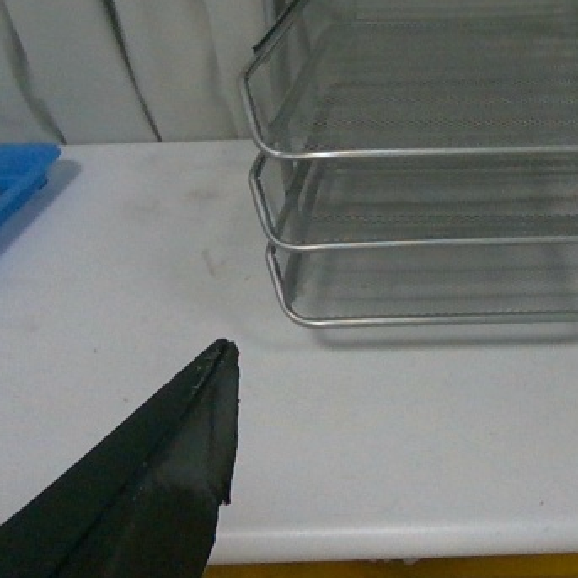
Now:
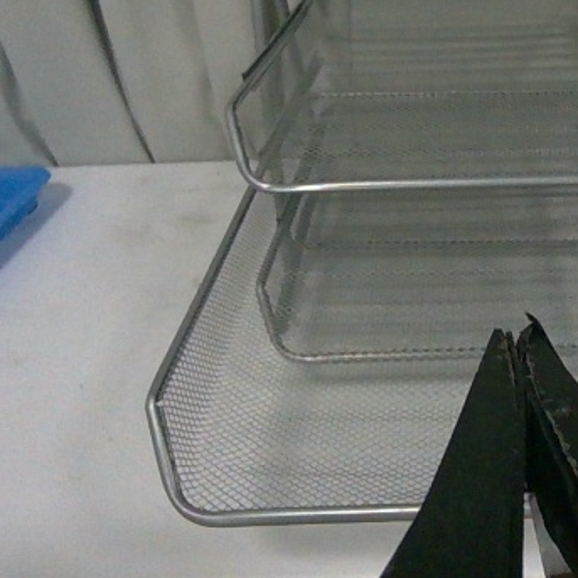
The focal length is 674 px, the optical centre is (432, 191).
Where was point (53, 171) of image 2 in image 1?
[62, 148]
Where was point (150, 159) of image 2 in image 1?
[158, 137]
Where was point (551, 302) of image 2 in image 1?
[552, 271]
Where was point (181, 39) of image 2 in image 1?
[189, 18]
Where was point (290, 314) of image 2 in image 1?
[297, 282]
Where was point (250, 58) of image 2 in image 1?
[258, 35]
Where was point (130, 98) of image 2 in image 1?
[139, 77]
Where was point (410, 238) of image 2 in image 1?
[414, 213]
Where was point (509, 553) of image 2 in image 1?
on the gripper
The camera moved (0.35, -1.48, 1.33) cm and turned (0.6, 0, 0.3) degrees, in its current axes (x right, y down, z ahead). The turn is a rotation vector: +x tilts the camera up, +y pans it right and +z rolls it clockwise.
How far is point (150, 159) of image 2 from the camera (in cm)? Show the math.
In image 1: (158, 137)
Lens distortion: small
Without the rotation = (158, 137) rotated by (-0.6, 0, -0.3) degrees = (158, 146)
Shift in y = 146 − 159 = -13 px
Pixels from centre = 146 − 191 = -45 px
Depth = (focal length × move down − pixels from centre × move ahead) / shift = (674 × (-1.48) − (-45) × 1.33) / (-13) = (-997.52 − (-59.85)) / (-13) = -937.67 / (-13) = 72.1 cm
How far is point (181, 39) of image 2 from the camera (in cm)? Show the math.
In image 1: (189, 18)
Lens distortion: small
Without the rotation = (189, 18) rotated by (-0.6, 0, -0.3) degrees = (189, 27)
Shift in y = 27 − 39 = -12 px
Pixels from centre = 27 − 191 = -164 px
Depth = (focal length × move down − pixels from centre × move ahead) / shift = (674 × (-1.48) − (-164) × 1.33) / (-12) = (-997.52 − (-218.12)) / (-12) = -779.4 / (-12) = 65.0 cm
